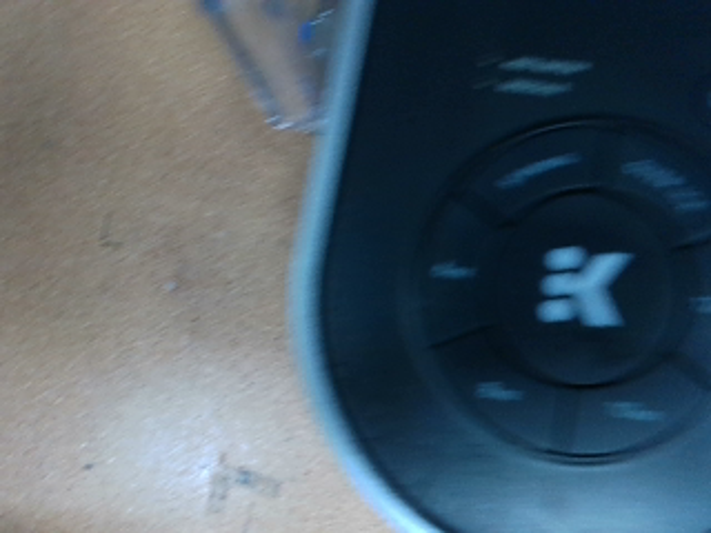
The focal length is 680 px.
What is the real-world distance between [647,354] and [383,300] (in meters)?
0.053

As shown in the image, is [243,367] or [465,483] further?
[243,367]

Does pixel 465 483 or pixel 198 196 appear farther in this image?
pixel 198 196

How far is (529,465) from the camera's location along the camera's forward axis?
0.441 ft

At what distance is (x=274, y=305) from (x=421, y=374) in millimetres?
321

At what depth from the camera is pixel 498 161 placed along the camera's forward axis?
141mm

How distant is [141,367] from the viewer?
0.452 metres

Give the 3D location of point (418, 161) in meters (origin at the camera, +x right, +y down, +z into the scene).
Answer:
(0.011, -0.022, 0.142)

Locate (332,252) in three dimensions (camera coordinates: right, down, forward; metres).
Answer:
(-0.007, -0.003, 0.142)

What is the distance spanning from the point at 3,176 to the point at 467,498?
0.450 metres

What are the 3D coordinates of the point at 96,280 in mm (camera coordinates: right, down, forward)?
(-182, 10, 462)

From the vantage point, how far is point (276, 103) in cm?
27.7

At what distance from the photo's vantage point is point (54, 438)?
45.0 cm

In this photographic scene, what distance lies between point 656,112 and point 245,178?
0.354 metres

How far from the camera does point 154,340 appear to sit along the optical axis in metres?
0.454

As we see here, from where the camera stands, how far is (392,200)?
142 millimetres

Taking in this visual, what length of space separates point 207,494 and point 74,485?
88mm

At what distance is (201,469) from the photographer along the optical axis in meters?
0.440

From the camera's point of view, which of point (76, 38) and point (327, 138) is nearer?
point (327, 138)

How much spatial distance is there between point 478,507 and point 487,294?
4.2cm

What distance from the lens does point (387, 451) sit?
13.7 cm
